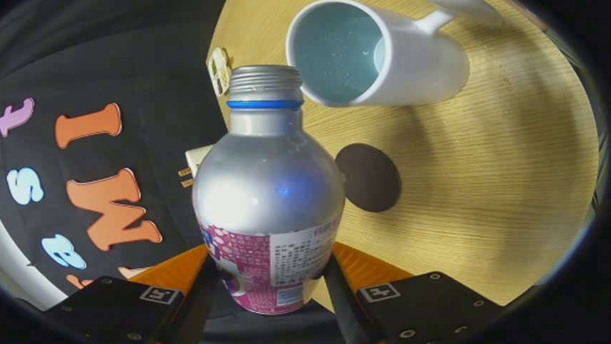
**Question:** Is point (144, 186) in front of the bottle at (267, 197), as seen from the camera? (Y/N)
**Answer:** N

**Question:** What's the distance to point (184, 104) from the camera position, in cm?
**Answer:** About 63.5 cm from the camera.

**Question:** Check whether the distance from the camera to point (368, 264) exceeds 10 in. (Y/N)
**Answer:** N

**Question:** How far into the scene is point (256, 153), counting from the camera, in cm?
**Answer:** Its depth is about 7.4 cm.

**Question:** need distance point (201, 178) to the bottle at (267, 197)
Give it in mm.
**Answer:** Roughly 29 mm in a straight line.

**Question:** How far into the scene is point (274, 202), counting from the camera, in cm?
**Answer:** Roughly 7.2 cm from the viewpoint.

